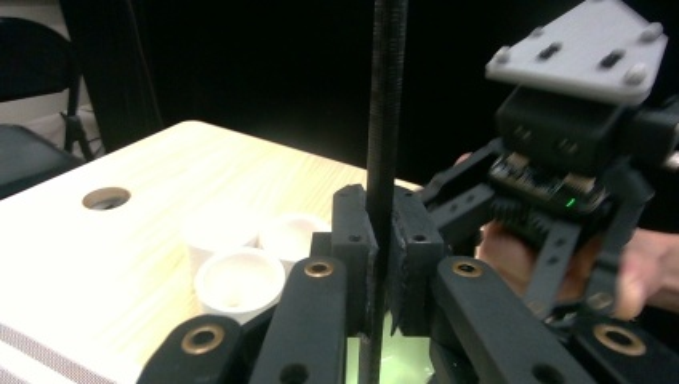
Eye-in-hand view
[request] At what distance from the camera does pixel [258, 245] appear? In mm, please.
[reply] 306 millimeters
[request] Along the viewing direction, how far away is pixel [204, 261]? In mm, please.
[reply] 284 millimeters
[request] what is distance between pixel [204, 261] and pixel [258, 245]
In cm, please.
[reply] 4.6 centimeters
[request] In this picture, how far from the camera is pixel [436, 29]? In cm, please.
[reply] 82.8 centimeters
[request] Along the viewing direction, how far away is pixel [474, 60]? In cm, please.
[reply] 82.3 centimeters
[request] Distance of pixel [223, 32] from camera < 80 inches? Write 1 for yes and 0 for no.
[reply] 1
